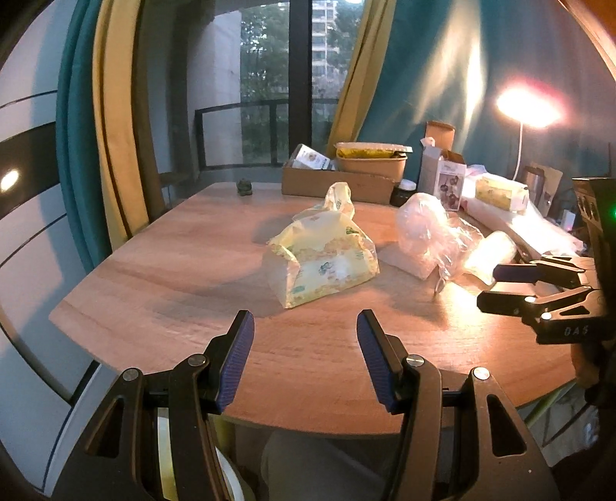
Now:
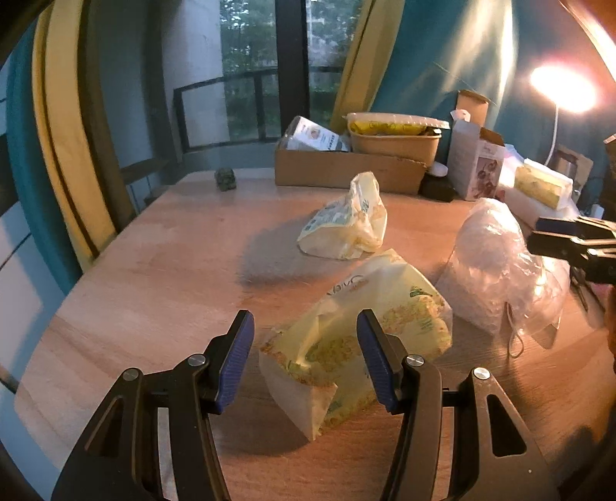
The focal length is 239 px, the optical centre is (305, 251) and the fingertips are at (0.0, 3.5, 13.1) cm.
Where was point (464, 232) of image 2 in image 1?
[401, 214]
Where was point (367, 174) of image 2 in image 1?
[342, 183]
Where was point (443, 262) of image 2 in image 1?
[393, 241]
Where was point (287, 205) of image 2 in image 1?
[290, 207]
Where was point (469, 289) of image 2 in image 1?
[406, 253]
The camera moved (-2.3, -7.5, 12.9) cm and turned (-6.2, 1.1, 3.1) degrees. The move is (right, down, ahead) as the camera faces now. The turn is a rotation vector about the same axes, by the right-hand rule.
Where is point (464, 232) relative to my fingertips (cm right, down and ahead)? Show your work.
In image 1: (401, 214)
Lens distortion: too large to triangulate
Estimated depth ~ 17.9 cm
Right of the camera ~ 14.3 cm
Down from the camera ~ -1.7 cm
Offset = (right, down, depth) - fingertips = (14.3, -1.7, 17.9) - (0.0, 3.5, 13.1) = (14.3, -5.2, 4.8) cm
If I closed now, would that point be between the fingertips? no
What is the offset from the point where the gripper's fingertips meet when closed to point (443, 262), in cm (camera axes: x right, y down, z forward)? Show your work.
In image 1: (393, 241)
Lens distortion: too large to triangulate
Estimated depth ~ 24.0 cm
Right of the camera ~ 15.8 cm
Down from the camera ~ 1.3 cm
Offset = (right, down, depth) - fingertips = (15.8, 1.3, 24.0) - (0.0, 3.5, 13.1) = (15.8, -2.2, 10.9) cm
If I closed now, would that point be between the fingertips? no
